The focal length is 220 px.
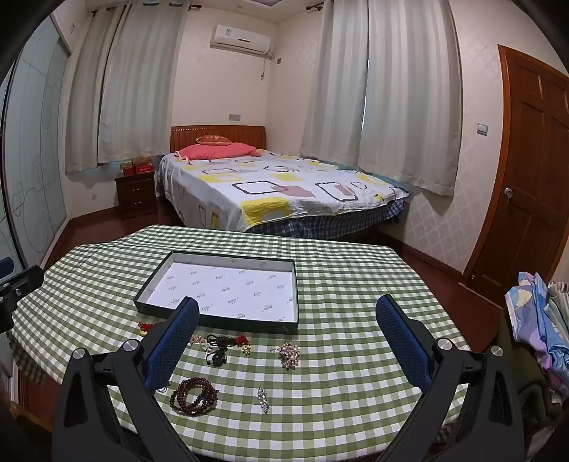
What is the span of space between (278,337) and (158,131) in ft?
8.440

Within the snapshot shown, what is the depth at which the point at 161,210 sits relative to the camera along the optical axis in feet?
7.088

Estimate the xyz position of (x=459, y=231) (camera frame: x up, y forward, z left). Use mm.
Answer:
(51, 1320, -1353)

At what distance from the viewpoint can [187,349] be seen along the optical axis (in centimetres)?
31.0

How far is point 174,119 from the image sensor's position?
2127 millimetres

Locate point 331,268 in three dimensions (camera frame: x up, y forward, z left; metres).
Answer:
(-0.082, 0.584, -0.120)

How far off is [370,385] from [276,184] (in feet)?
3.302

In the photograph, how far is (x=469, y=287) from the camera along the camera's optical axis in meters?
1.279

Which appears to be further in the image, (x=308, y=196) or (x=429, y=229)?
(x=429, y=229)

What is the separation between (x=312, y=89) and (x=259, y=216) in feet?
6.333

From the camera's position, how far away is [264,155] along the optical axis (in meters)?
2.565

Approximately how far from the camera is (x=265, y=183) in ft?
3.627

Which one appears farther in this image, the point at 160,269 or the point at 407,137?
the point at 407,137

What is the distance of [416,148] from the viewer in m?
1.396

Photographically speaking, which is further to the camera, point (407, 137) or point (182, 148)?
point (182, 148)

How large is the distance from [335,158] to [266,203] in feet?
4.810

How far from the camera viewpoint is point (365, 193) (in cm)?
137.6
